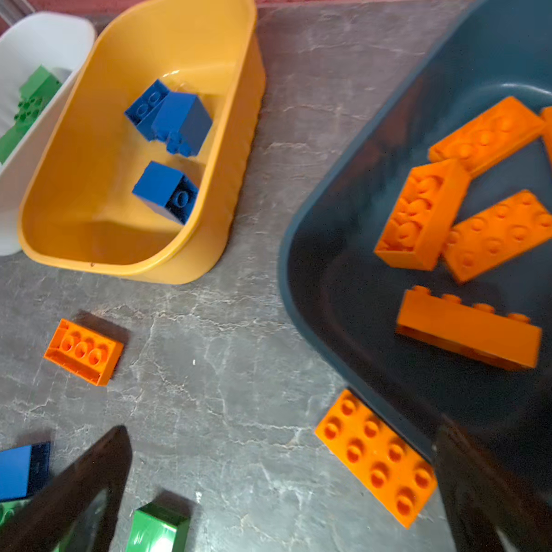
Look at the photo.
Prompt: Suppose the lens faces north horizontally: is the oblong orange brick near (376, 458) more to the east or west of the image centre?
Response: east

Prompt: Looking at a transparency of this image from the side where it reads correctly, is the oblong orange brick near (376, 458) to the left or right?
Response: right

